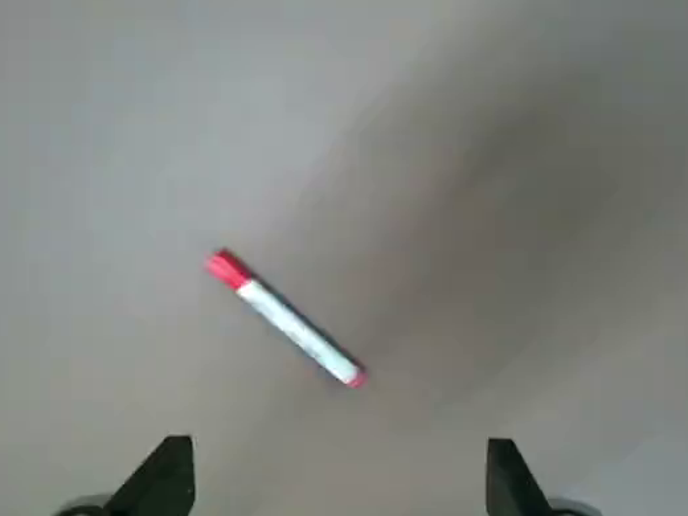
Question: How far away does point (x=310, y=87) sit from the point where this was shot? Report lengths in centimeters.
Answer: 34.2 centimeters or so.

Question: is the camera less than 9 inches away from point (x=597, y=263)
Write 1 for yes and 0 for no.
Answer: 0

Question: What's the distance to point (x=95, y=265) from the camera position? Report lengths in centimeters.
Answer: 38.2 centimeters or so.

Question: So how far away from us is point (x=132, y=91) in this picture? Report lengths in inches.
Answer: About 13.7 inches from the camera.

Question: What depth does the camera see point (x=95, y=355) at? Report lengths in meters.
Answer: 0.401 meters.

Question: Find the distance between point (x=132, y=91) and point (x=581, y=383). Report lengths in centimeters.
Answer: roughly 38.6 centimeters

